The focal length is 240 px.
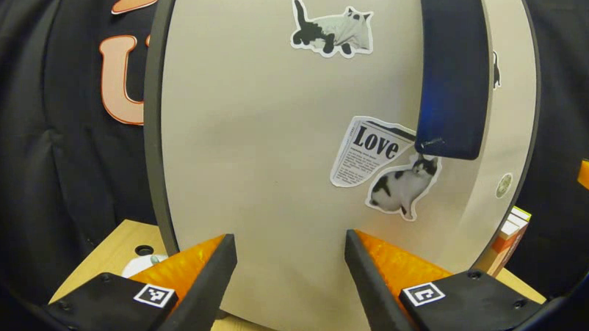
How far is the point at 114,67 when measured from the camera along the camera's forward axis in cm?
48.3

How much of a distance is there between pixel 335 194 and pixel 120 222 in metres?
0.872

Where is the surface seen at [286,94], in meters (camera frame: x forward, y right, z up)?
(0.162, -0.006, 0.058)

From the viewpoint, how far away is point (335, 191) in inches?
7.00

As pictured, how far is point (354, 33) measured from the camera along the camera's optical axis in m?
0.141

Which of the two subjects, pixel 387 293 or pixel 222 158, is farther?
pixel 222 158

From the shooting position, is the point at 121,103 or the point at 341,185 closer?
the point at 341,185

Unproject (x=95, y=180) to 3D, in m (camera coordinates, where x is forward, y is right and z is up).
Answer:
(0.606, -0.695, -0.093)

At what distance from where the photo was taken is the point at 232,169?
18.7 cm

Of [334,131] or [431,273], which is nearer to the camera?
[431,273]

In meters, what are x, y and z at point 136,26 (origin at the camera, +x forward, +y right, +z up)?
(0.450, -0.464, 0.436)

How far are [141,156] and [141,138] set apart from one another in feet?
0.212

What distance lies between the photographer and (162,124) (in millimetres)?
185

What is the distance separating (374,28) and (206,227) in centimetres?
24.4

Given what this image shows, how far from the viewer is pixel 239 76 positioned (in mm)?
163

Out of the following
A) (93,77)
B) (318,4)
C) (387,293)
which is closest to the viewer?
(387,293)

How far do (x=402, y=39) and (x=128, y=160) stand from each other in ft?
2.494

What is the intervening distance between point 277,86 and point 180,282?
0.154 m

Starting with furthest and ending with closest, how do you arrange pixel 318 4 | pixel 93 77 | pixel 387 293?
pixel 93 77, pixel 318 4, pixel 387 293

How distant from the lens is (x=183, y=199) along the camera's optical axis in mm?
206

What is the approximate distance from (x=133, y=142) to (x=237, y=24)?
0.615m

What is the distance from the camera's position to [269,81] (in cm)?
16.1

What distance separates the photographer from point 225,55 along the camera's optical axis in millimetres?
159
